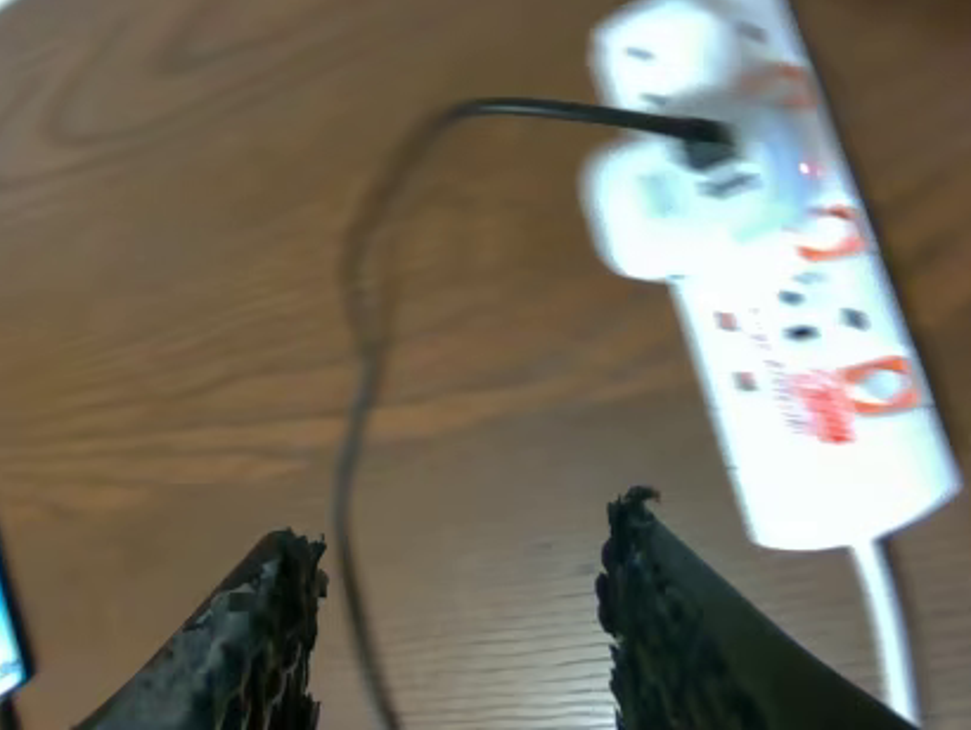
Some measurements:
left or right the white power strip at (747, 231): Right.
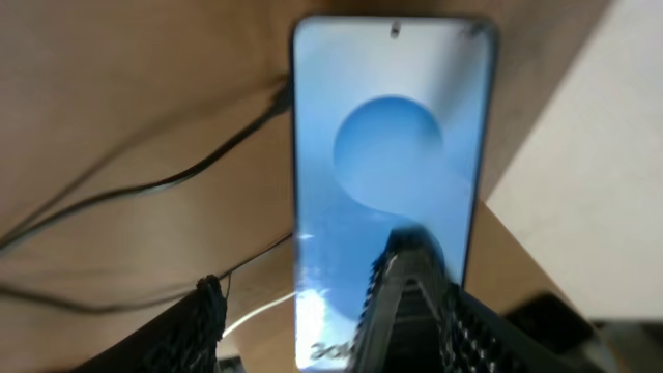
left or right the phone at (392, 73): Right.
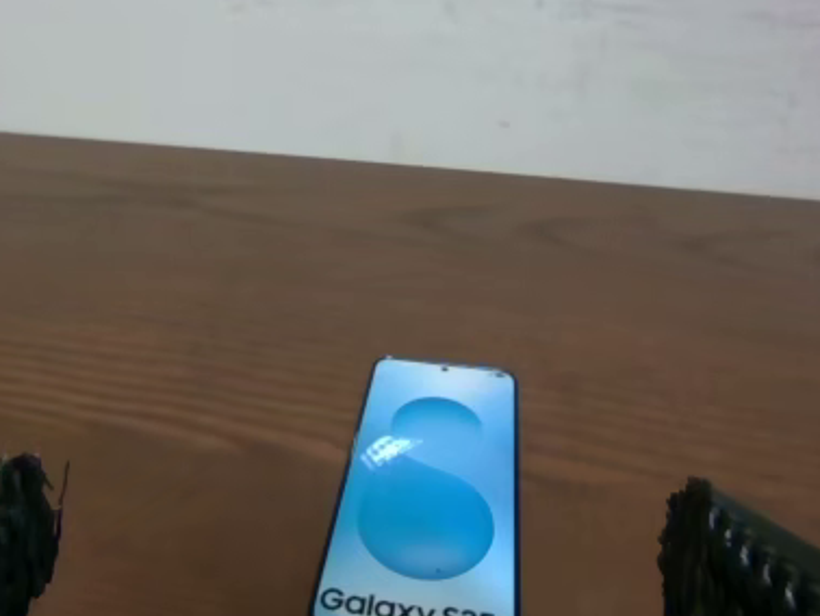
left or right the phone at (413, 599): Right.
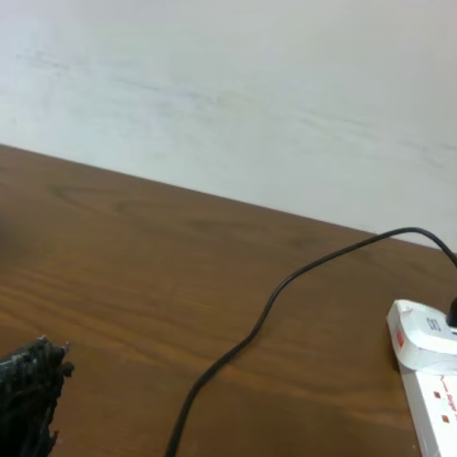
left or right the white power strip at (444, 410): Right.
